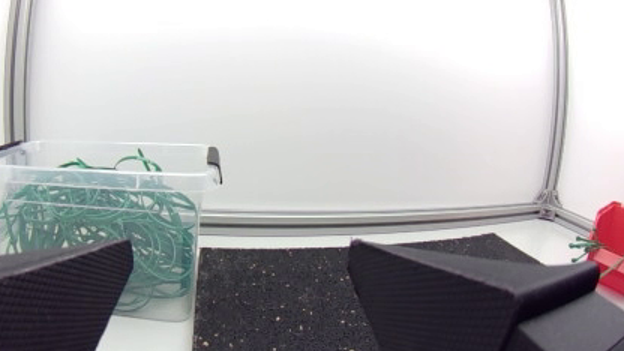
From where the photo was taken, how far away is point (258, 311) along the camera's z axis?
36.3cm

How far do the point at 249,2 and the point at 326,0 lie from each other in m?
0.15

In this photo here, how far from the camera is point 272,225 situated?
62.1 cm

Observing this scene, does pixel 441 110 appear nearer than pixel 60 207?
No

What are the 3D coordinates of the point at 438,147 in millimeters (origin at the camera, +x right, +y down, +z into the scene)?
(291, -59, 737)

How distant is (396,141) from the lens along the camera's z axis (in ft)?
2.30

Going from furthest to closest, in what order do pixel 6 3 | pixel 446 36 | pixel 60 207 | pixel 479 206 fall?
1. pixel 479 206
2. pixel 446 36
3. pixel 6 3
4. pixel 60 207

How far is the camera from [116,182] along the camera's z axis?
0.853 ft

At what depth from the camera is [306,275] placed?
463 millimetres

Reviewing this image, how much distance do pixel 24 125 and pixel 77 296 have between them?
0.62 meters

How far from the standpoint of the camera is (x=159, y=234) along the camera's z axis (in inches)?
11.68

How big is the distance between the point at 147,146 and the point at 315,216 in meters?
0.34

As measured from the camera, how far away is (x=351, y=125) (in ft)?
2.18

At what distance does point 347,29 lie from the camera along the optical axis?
0.62 metres

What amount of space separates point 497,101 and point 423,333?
2.804ft

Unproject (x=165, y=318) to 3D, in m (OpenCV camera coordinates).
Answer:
(-0.154, 0.162, 0.328)

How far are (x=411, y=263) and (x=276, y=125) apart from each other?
0.56 meters

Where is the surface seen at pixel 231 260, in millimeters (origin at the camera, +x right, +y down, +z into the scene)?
(-113, 124, 474)

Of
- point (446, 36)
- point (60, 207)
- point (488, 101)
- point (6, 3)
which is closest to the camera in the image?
point (60, 207)

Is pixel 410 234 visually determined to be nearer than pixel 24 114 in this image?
No

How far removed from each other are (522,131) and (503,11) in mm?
319

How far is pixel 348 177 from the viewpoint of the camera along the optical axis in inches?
27.13
